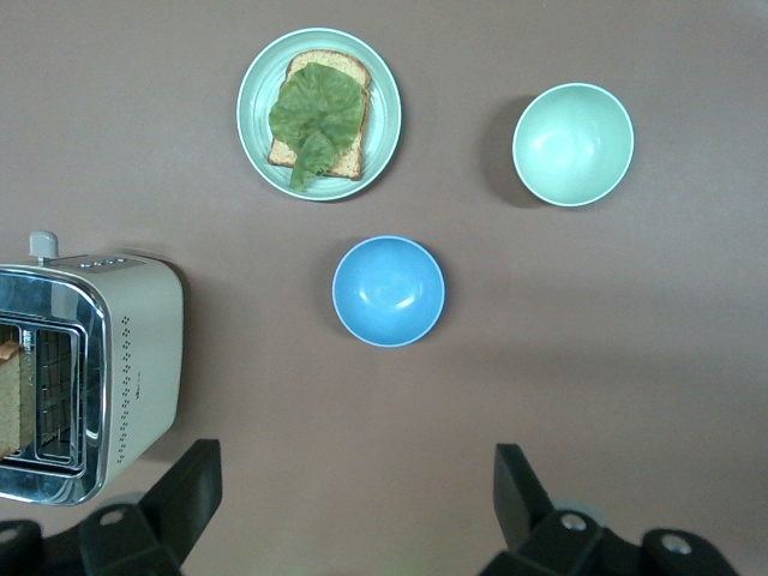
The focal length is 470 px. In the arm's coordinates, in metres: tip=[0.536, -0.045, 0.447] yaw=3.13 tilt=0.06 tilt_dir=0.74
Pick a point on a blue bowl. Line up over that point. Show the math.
Blue bowl: pixel (388, 279)
Spot straight below the gripper: (394, 297)
Error right in the image ≈ -0.007 m
Error up in the image ≈ 0.025 m
Image right, in the arm's axes = (cos(yaw), sin(yaw)) = (cos(3.13), sin(3.13)) = (-1.000, 0.012)
Image up, in the arm's axes = (-sin(yaw), cos(yaw)) = (-0.012, -1.000)
Move = error right × image right + error up × image up = -0.007 × (-1.000, 0.012) + 0.025 × (-0.012, -1.000) = (0.007, -0.025) m
Target = tip + move = (0.536, -0.045) + (0.007, -0.025) = (0.543, -0.070) m
Distance to move = √(0.007² + (-0.025)²) = 0.026 m
Lined up before moving (within 0.02 m)? 0.026 ≥ 0.02, so no
